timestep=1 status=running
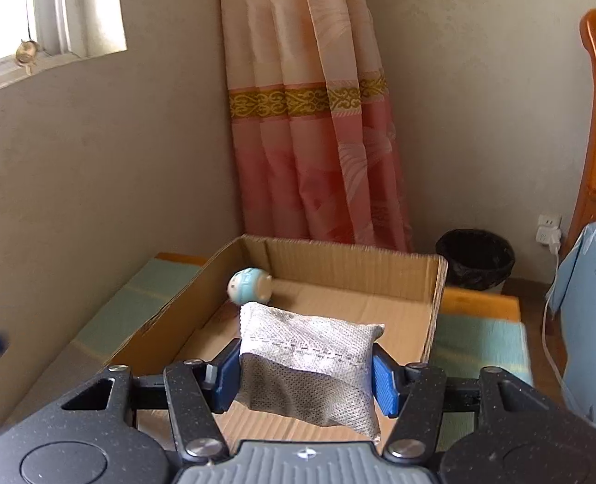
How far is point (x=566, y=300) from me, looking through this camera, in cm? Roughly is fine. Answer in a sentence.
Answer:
I'd say 75 centimetres.
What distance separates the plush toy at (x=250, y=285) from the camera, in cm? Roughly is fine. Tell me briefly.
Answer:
About 38 centimetres from the camera.
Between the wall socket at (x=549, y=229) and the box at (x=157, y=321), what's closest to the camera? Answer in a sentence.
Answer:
Pretty sure it's the box.
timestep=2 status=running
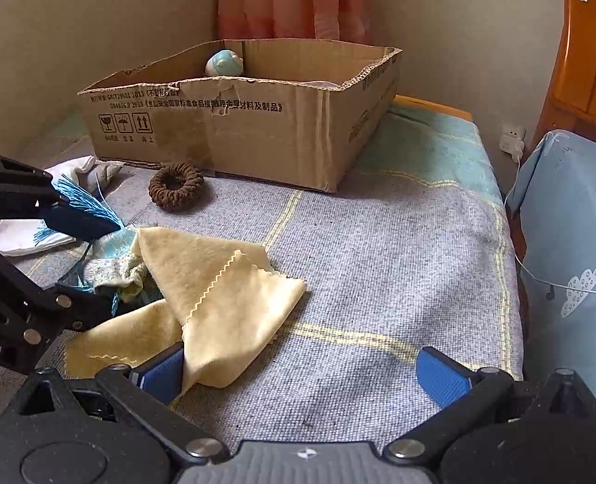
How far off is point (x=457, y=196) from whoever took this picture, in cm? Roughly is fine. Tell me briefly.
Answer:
Somewhere near 24 centimetres.
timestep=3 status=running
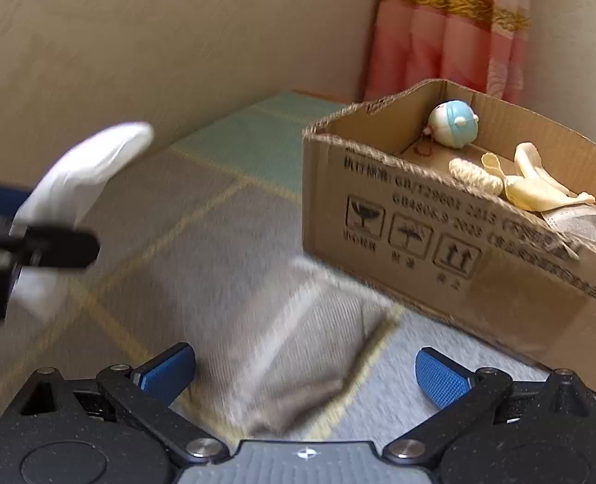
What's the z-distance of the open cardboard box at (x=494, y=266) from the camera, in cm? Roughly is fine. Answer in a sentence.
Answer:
I'd estimate 13 centimetres.
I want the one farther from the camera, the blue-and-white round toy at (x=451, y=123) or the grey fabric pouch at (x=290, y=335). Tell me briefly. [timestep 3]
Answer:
Probably the blue-and-white round toy.
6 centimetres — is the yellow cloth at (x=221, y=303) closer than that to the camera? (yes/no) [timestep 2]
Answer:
No.
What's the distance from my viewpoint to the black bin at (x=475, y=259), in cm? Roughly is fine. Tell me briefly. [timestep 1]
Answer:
Approximately 104 centimetres.
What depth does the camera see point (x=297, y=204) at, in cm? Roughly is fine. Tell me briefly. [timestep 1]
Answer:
About 78 centimetres.
